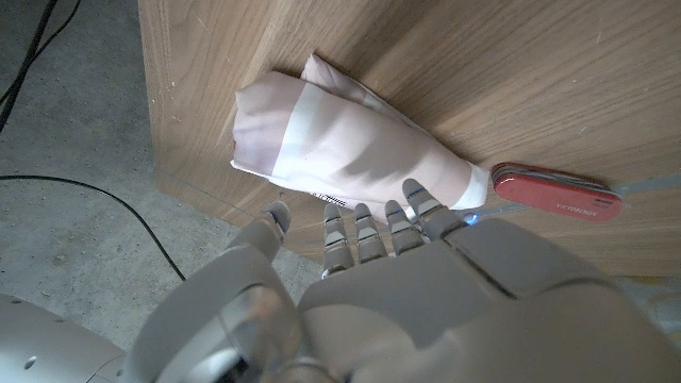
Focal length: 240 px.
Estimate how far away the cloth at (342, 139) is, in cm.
24.5
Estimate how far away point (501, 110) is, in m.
0.218
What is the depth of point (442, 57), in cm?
19.6
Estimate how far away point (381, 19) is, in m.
0.185
